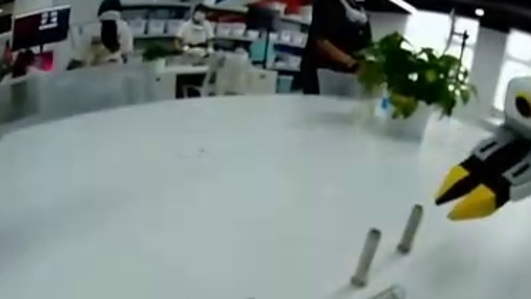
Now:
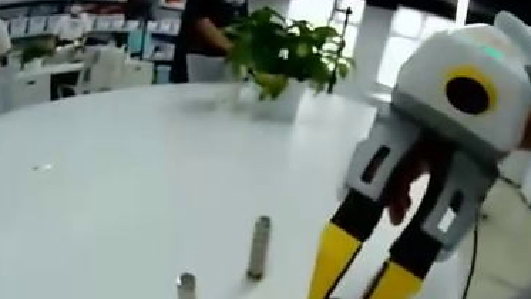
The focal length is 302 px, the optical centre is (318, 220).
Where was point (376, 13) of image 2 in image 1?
[490, 35]
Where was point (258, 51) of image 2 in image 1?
[391, 75]
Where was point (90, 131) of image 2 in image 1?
[242, 128]
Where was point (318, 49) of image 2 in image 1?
[444, 75]
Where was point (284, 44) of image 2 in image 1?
[413, 69]
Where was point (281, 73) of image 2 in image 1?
[411, 95]
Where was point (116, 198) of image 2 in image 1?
[283, 183]
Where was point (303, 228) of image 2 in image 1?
[435, 225]
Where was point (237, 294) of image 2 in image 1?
[389, 260]
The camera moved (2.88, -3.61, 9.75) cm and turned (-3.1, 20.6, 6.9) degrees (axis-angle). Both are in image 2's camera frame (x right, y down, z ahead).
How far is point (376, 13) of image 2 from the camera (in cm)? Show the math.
Match in image 1: (490, 35)
Lens distortion: too large to triangulate
Depth ≈ 390.6 cm
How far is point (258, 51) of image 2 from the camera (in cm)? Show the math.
Match in image 1: (391, 75)
Lens distortion: too large to triangulate
Depth ≈ 72.7 cm
